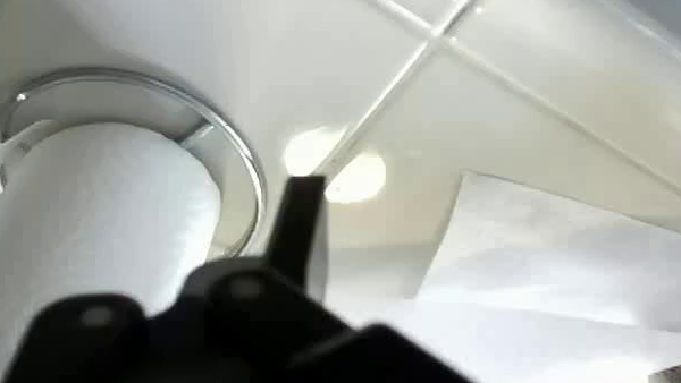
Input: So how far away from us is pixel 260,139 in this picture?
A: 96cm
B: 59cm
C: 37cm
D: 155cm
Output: C: 37cm
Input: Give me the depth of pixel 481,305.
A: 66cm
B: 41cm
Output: B: 41cm
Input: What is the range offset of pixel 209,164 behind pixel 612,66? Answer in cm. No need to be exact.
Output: 5cm
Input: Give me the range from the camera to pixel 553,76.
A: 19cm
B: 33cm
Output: B: 33cm
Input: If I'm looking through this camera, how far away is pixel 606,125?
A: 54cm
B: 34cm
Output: B: 34cm
